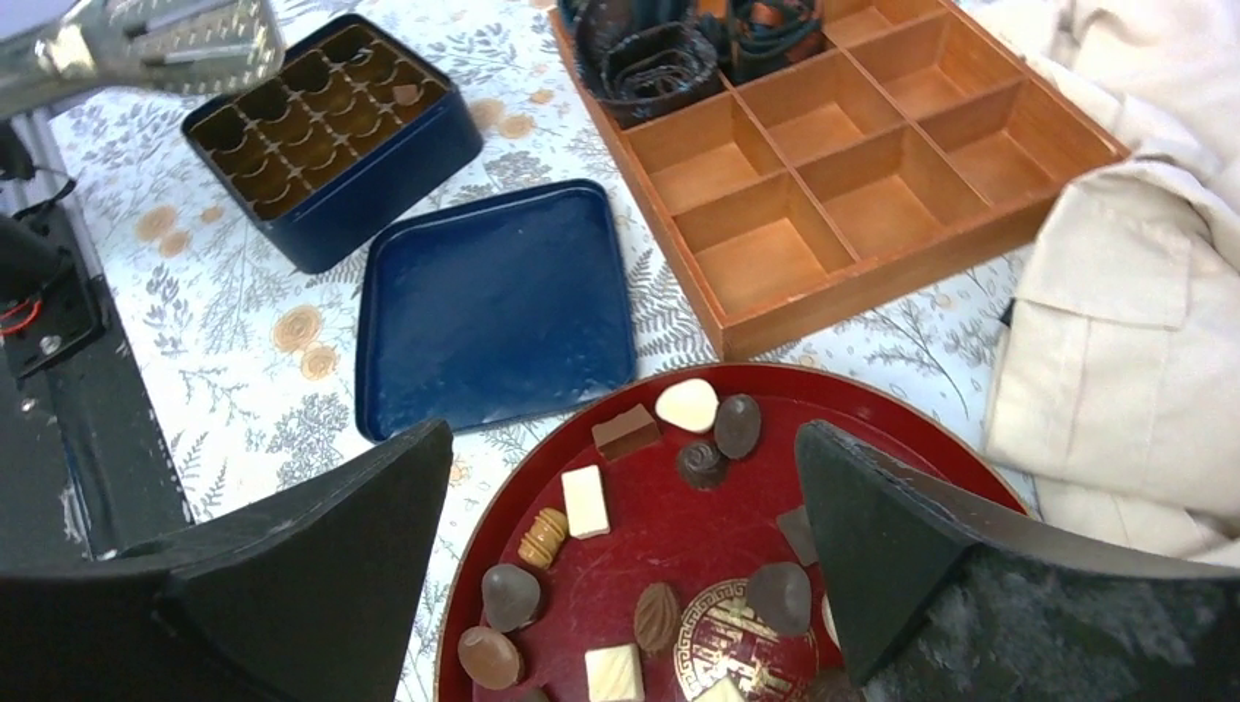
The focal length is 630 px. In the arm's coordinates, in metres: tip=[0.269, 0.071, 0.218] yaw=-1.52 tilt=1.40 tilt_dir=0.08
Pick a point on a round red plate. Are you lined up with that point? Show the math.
Round red plate: at (690, 540)
Going straight down, the gripper lands at: (693, 591)
Offset right in the picture ≈ 0.000 m
Offset up in the picture ≈ 0.026 m
Picture right, in the arm's axes = (cos(yaw), sin(yaw)) = (cos(-1.52), sin(-1.52)) = (0.051, -0.999)
Picture up, in the arm's axes = (-sin(yaw), cos(yaw)) = (0.999, 0.051)
Move = offset right × picture right + offset up × picture up = 0.000 × (0.051, -0.999) + 0.026 × (0.999, 0.051) = (0.026, 0.001) m
Goal = tip + move = (0.269, 0.071) + (0.026, 0.001) = (0.295, 0.072) m
Length of the move = √(0.026² + 0.001²) = 0.026 m
Lined up (within 0.02 m)? 0.026 ≥ 0.02, so no
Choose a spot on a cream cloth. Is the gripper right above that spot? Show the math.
Cream cloth: at (1113, 413)
Going straight down, the gripper lands at: (693, 591)
Offset right in the picture ≈ 0.212 m
Offset up in the picture ≈ 0.071 m
Picture right, in the arm's axes = (cos(yaw), sin(yaw)) = (cos(-1.52), sin(-1.52)) = (0.051, -0.999)
Picture up, in the arm's axes = (-sin(yaw), cos(yaw)) = (0.999, 0.051)
Move = offset right × picture right + offset up × picture up = 0.212 × (0.051, -0.999) + 0.071 × (0.999, 0.051) = (0.082, -0.208) m
Goal = tip + move = (0.269, 0.071) + (0.082, -0.208) = (0.351, -0.137) m
Length of the move = √(0.082² + (-0.208)²) = 0.224 m
Lined up (within 0.02 m)? 0.224 ≥ 0.02, so no
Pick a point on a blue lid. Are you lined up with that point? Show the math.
Blue lid: at (497, 328)
Going straight down, the gripper lands at: (693, 591)
Offset right in the picture ≈ -0.124 m
Offset up in the picture ≈ 0.174 m
Picture right, in the arm's axes = (cos(yaw), sin(yaw)) = (cos(-1.52), sin(-1.52)) = (0.051, -0.999)
Picture up, in the arm's axes = (-sin(yaw), cos(yaw)) = (0.999, 0.051)
Move = offset right × picture right + offset up × picture up = -0.124 × (0.051, -0.999) + 0.174 × (0.999, 0.051) = (0.168, 0.133) m
Goal = tip + move = (0.269, 0.071) + (0.168, 0.133) = (0.437, 0.204) m
Length of the move = √(0.168² + 0.133²) = 0.214 m
Lined up (within 0.02 m)? 0.214 ≥ 0.02, so no
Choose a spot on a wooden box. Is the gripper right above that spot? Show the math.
Wooden box: at (867, 168)
Going straight down, the gripper lands at: (693, 591)
Offset right in the picture ≈ 0.131 m
Offset up in the picture ≈ 0.262 m
Picture right, in the arm's axes = (cos(yaw), sin(yaw)) = (cos(-1.52), sin(-1.52)) = (0.051, -0.999)
Picture up, in the arm's axes = (-sin(yaw), cos(yaw)) = (0.999, 0.051)
Move = offset right × picture right + offset up × picture up = 0.131 × (0.051, -0.999) + 0.262 × (0.999, 0.051) = (0.268, -0.118) m
Goal = tip + move = (0.269, 0.071) + (0.268, -0.118) = (0.537, -0.047) m
Length of the move = √(0.268² + (-0.118)²) = 0.293 m
Lined up (within 0.02 m)? 0.293 ≥ 0.02, so no
